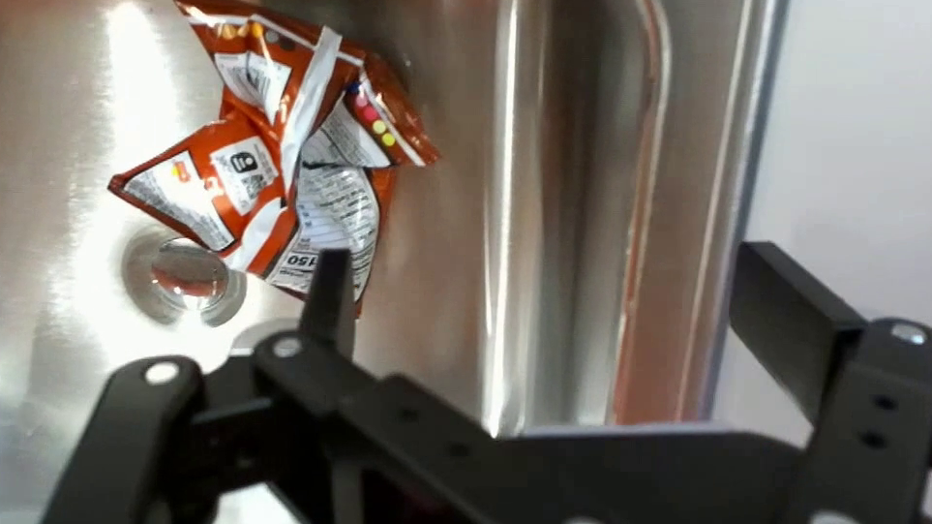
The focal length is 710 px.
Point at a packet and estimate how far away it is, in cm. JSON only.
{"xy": [286, 152], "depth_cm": 27.0}
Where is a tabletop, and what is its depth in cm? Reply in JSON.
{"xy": [877, 123], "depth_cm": 21.2}
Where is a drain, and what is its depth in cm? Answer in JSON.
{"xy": [182, 284], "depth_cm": 38.9}
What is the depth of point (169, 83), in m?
0.34
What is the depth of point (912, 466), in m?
0.08
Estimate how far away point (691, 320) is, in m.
0.24
